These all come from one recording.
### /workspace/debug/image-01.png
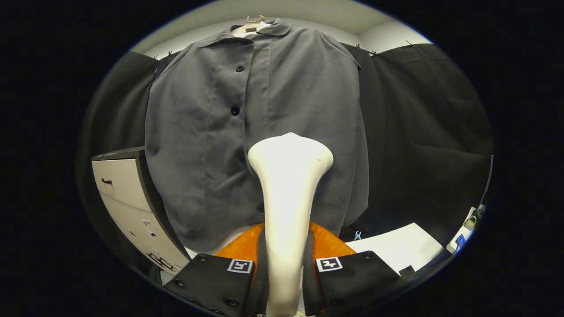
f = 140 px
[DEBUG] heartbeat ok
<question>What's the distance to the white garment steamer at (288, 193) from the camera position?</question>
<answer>12.8 cm.</answer>
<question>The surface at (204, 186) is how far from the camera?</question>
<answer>22.0 cm.</answer>
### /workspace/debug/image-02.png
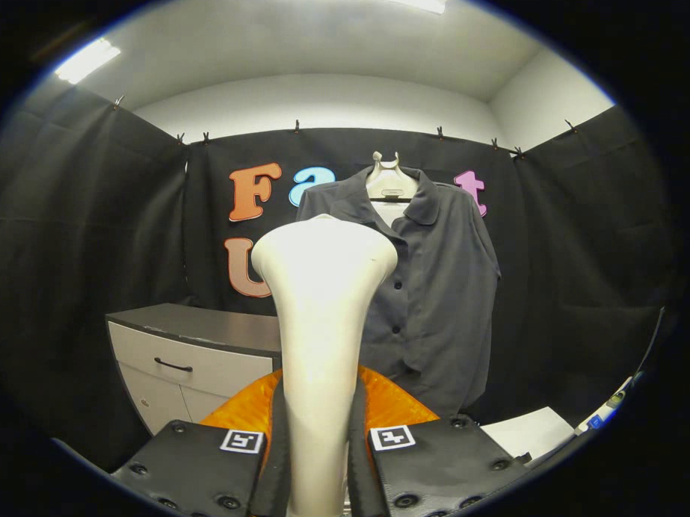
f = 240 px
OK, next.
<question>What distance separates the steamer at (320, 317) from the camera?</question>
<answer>12.2 cm.</answer>
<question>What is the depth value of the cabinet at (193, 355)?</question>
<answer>45.0 cm.</answer>
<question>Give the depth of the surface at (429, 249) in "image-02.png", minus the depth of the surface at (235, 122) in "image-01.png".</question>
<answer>27.5 cm.</answer>
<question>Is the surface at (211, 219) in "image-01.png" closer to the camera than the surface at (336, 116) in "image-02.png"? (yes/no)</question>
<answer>Yes.</answer>
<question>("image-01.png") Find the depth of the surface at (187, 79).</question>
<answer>19.9 cm.</answer>
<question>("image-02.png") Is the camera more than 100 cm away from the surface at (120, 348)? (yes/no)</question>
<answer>No.</answer>
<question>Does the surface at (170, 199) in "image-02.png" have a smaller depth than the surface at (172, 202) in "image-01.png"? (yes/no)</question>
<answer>No.</answer>
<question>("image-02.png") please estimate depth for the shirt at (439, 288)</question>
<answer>47.7 cm.</answer>
